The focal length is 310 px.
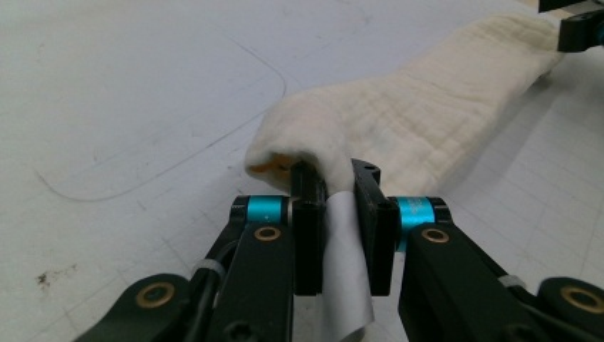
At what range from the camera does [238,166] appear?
160 mm

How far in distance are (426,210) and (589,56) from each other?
0.343 m

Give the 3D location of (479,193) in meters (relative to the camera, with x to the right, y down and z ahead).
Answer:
(0.097, 0.012, 0.169)

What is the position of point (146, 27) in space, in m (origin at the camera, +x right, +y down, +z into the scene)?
(-0.116, -0.106, 0.227)

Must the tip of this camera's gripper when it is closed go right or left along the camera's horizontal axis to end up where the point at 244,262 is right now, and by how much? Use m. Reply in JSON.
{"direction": "left", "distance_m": 0.021}

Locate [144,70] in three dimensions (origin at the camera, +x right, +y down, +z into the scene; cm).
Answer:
(-10.1, -6.5, 19.7)

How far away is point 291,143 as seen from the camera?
98mm

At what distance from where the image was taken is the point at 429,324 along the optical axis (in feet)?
0.209

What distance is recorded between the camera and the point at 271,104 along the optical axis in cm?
19.2

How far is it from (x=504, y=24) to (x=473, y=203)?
173mm

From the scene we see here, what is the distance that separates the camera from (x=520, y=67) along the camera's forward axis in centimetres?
22.2

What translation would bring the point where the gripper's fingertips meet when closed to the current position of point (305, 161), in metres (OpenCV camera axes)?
(-0.009, -0.010, -0.017)

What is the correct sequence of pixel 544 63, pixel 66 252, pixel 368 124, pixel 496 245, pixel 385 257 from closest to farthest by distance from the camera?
pixel 385 257 < pixel 66 252 < pixel 496 245 < pixel 368 124 < pixel 544 63

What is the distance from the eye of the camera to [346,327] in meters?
0.069

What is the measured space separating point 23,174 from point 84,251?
0.177 ft

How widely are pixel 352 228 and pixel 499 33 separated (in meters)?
0.248

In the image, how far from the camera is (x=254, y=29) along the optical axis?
0.245 m

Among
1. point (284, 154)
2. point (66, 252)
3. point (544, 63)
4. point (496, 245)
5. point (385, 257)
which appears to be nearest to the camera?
point (385, 257)

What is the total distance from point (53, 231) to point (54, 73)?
0.112 m

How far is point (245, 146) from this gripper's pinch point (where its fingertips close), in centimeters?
7.2

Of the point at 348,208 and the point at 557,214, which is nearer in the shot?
the point at 348,208

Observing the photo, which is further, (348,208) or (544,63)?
(544,63)

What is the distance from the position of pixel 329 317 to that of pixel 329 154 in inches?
1.78

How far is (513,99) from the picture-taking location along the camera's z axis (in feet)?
0.681

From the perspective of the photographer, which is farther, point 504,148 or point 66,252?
point 504,148

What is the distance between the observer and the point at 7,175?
0.461ft

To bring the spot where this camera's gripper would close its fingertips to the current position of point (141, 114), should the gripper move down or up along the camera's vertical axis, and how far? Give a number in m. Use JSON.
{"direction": "up", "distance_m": 0.039}
